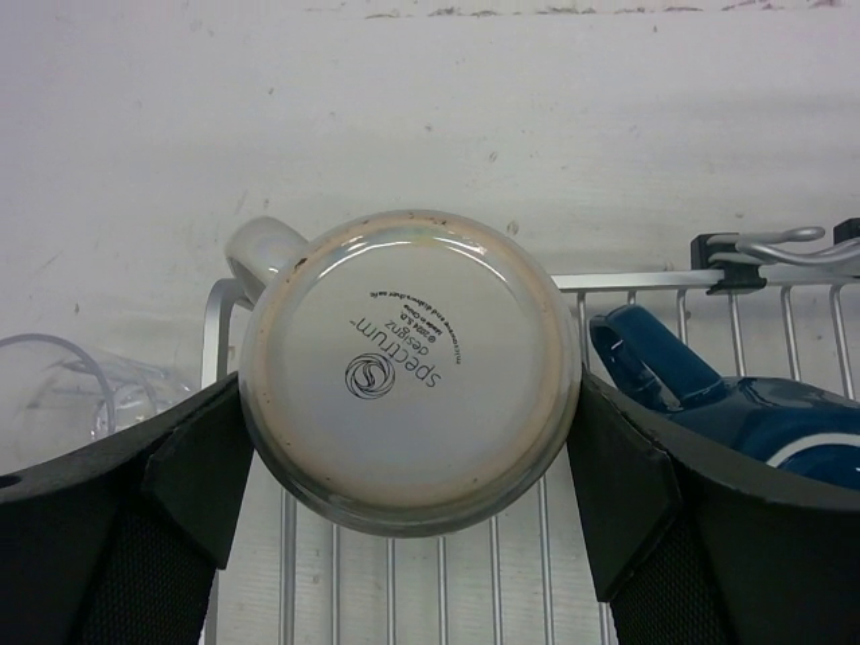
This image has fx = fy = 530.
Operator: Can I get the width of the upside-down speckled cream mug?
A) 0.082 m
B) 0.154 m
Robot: A
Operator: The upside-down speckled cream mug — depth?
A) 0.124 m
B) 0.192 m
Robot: A
